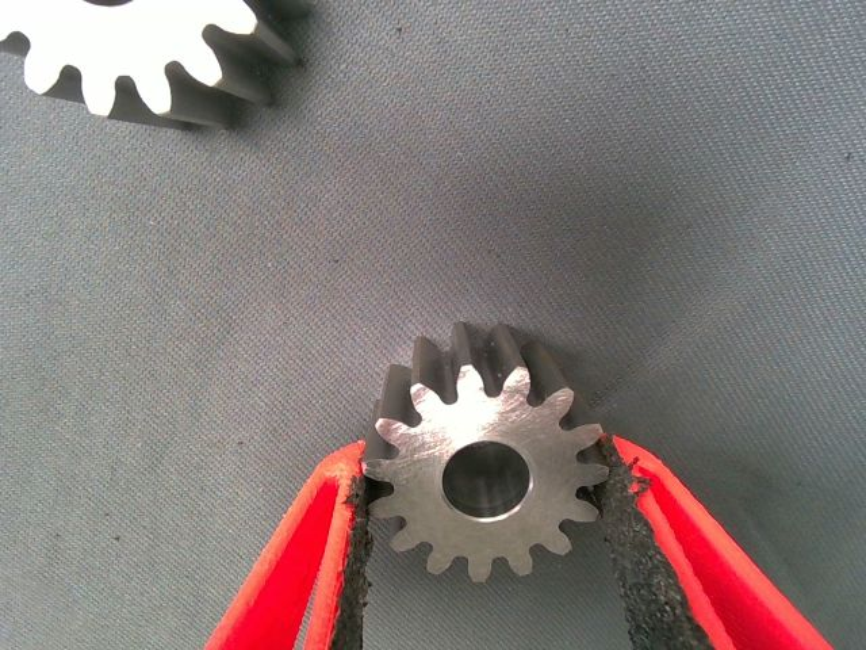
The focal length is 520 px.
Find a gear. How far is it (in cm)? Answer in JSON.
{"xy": [485, 473], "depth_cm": 9.5}
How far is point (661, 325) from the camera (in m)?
0.103
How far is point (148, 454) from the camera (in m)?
0.111
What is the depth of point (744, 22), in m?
0.087
